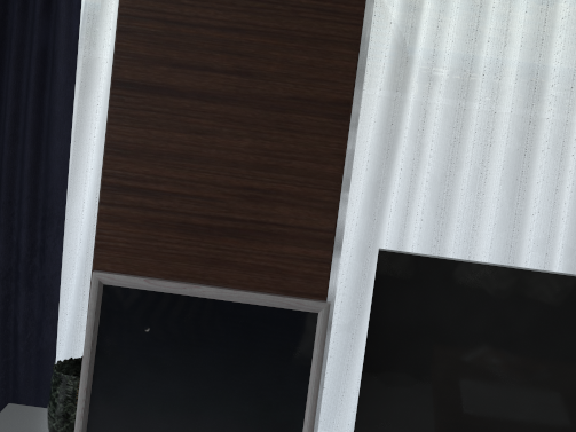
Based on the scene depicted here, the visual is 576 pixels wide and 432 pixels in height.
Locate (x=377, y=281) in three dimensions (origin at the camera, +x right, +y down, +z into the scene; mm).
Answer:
(202, 146, 2287)

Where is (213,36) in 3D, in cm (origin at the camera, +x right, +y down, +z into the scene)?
(-15, -37, 206)

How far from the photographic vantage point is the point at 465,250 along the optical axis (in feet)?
11.9

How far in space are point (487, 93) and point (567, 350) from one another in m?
1.44

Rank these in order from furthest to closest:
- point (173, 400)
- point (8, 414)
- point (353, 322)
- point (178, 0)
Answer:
point (353, 322) → point (8, 414) → point (173, 400) → point (178, 0)

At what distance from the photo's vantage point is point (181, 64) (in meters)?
2.08

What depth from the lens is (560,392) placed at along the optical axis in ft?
7.55

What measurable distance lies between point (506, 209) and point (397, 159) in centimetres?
43

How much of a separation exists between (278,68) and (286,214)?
1.00 feet

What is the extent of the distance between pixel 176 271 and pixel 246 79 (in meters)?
0.43

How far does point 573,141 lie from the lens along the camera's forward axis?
3529 millimetres

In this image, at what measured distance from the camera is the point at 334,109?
6.77ft

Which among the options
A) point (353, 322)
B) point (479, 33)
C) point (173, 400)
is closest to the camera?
point (173, 400)

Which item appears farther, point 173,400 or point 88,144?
point 88,144

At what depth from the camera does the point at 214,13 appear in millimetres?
2048

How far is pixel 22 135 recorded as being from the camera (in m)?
3.64

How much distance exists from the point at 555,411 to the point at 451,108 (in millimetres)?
1460

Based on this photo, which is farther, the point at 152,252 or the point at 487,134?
the point at 487,134

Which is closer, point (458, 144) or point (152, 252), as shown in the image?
point (152, 252)

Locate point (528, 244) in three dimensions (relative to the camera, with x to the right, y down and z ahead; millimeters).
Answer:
(873, 106, 3637)

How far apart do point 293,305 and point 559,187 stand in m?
1.70

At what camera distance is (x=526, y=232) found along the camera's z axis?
3612mm

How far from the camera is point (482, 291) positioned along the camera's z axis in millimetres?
2268
